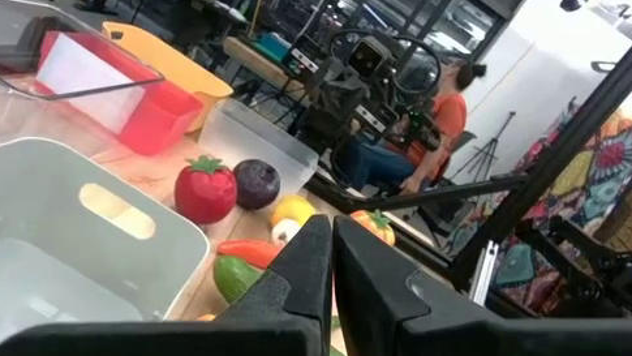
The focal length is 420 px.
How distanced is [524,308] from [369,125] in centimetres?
51.5

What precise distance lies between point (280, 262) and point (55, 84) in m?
0.508

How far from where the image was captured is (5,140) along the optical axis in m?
0.279

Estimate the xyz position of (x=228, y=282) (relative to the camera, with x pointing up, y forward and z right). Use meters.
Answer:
(-0.086, 0.346, -0.072)

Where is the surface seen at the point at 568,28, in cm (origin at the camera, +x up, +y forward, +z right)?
(139.5, 398.4, 234.1)

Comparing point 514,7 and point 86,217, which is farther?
point 514,7

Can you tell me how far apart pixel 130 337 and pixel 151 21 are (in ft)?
15.244

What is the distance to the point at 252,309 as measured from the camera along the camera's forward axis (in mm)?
62

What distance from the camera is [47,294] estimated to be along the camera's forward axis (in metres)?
0.267

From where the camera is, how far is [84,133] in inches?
14.80

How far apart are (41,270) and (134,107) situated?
0.243 m

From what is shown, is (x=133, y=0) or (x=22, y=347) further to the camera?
(x=133, y=0)

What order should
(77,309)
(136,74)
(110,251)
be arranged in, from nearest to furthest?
(77,309) < (110,251) < (136,74)

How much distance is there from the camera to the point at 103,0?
410.3 centimetres

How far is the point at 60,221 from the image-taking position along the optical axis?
285 mm

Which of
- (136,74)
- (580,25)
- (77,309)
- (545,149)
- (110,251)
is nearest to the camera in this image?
(77,309)

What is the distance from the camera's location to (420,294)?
0.220ft

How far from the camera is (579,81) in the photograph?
412.6cm

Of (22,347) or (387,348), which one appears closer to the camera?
(22,347)

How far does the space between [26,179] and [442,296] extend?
11.45 inches

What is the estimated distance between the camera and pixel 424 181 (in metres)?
2.310

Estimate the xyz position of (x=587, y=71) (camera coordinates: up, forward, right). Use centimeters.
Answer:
(101.7, 409.0, 256.1)

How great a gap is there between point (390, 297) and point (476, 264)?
79.1 cm
